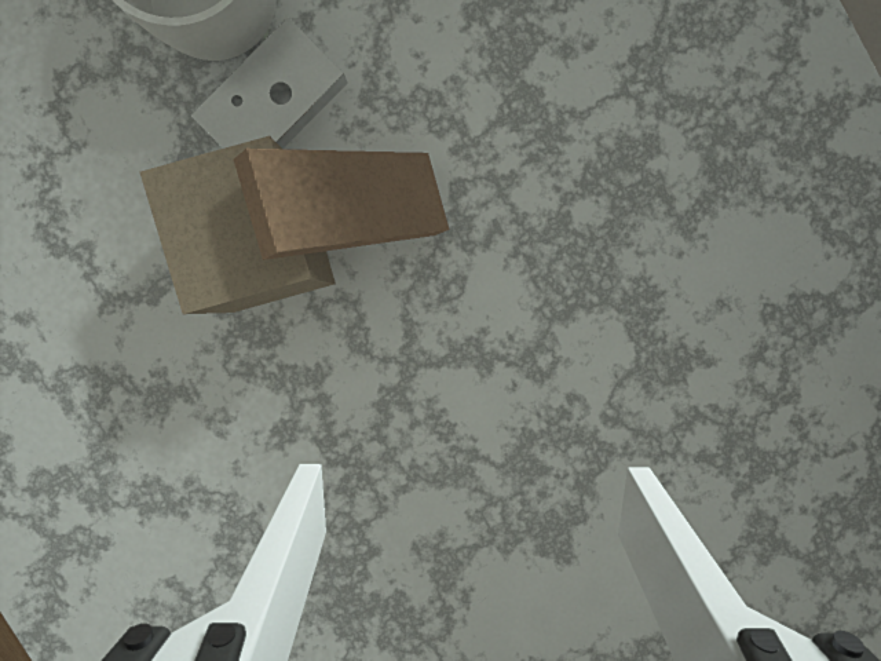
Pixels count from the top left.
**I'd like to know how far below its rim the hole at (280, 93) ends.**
15 mm

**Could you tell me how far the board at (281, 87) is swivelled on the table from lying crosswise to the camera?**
45 degrees

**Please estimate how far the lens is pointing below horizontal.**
87 degrees

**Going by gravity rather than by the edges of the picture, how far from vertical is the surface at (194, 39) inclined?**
3 degrees

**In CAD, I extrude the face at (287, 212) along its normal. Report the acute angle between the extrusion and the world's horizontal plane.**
44 degrees

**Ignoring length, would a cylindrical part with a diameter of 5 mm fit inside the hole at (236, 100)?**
yep

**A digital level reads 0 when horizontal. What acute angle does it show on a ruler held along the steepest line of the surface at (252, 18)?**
85 degrees

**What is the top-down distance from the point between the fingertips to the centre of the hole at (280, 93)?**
244 mm

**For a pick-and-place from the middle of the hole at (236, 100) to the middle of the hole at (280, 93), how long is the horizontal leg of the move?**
32 mm

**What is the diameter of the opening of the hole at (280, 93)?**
16 mm

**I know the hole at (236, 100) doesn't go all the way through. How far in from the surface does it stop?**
7 mm

